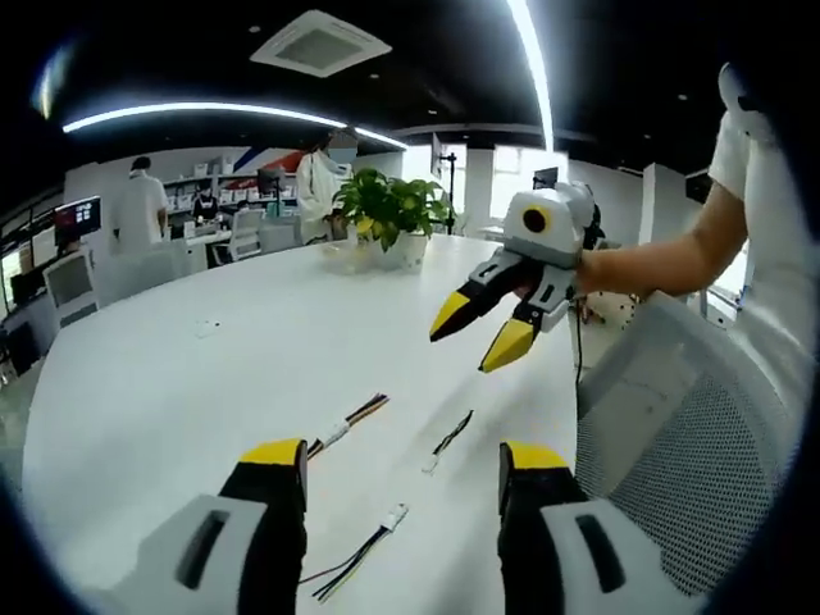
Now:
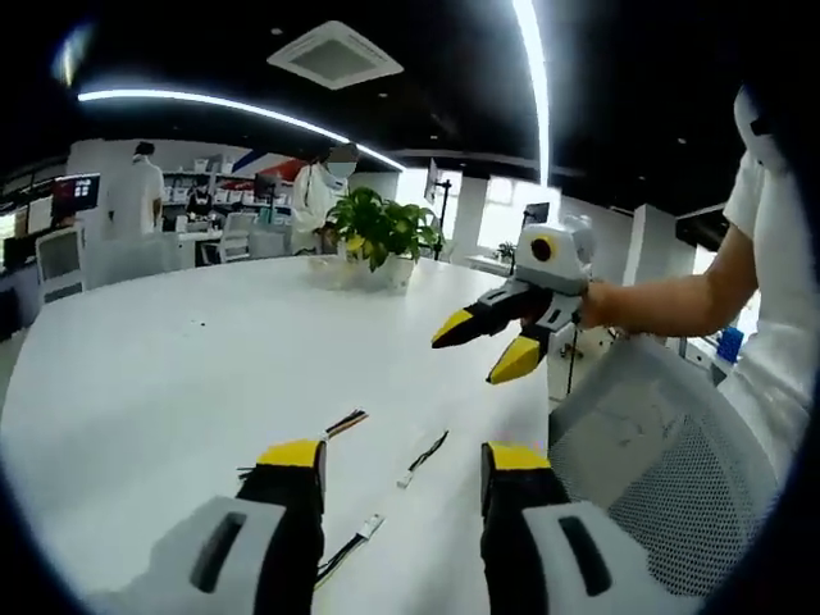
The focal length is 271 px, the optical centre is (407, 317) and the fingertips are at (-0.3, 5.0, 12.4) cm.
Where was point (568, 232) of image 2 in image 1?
[562, 201]
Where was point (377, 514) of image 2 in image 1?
[401, 504]
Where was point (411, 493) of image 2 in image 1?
[436, 479]
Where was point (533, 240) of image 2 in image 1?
[525, 211]
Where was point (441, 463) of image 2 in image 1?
[466, 445]
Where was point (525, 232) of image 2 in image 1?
[517, 203]
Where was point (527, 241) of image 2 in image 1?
[518, 212]
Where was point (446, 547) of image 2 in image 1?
[474, 536]
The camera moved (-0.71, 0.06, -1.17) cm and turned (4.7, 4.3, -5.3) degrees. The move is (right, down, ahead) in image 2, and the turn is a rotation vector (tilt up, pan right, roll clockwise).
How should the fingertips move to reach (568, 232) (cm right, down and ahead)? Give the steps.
Match in image 1: (562, 201)
Lens distortion: too large to triangulate
Depth ≈ 21.5 cm
Right of the camera ≈ 15.2 cm
Down from the camera ≈ -8.1 cm
Offset = (right, down, depth) - fingertips = (15.2, -8.1, 21.5) - (-0.3, 5.0, 12.4) = (15.5, -13.1, 9.1) cm
Between the fingers? no
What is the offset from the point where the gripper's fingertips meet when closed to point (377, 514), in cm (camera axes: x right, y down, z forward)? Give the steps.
Match in image 1: (401, 504)
Lens distortion: too large to triangulate
Depth ≈ 17.2 cm
Right of the camera ≈ -2.4 cm
Down from the camera ≈ 15.6 cm
Offset = (right, down, depth) - fingertips = (-2.4, 15.6, 17.2) - (-0.3, 5.0, 12.4) = (-2.1, 10.6, 4.8) cm
Between the fingers? no
